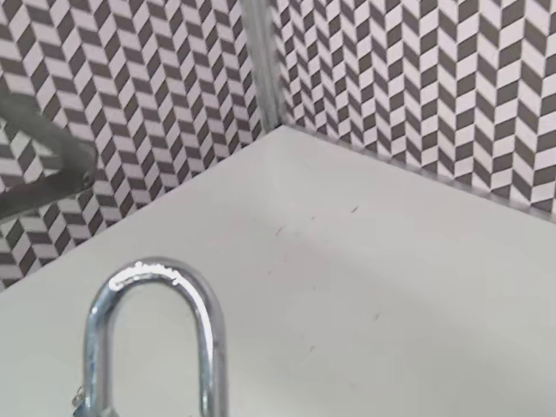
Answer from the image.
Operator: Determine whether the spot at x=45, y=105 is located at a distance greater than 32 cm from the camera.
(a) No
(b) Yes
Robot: b
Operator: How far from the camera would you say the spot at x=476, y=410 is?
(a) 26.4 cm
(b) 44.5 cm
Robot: b
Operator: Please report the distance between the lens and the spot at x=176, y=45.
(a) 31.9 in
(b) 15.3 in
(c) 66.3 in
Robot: a
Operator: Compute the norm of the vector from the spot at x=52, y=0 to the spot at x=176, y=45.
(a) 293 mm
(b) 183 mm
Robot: b
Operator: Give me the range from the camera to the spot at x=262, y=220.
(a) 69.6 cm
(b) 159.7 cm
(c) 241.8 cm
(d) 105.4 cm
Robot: a
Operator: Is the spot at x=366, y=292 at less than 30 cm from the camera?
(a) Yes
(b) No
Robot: b
